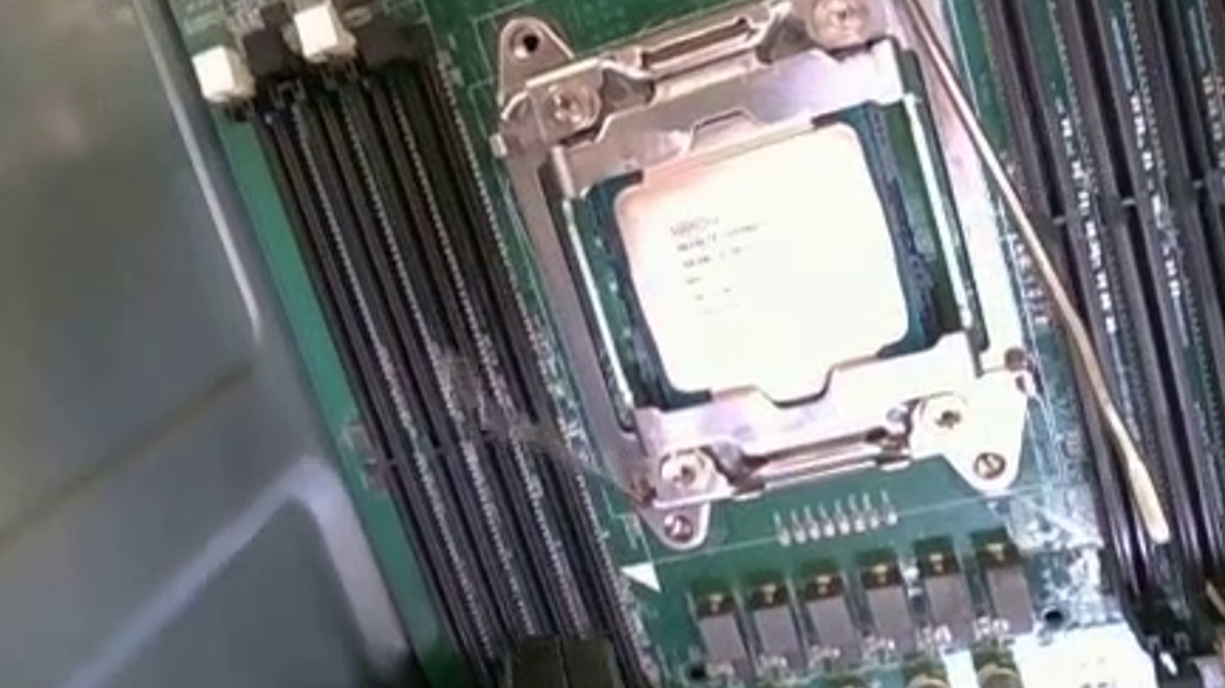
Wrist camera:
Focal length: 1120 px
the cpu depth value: 7 in
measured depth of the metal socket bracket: 7 in
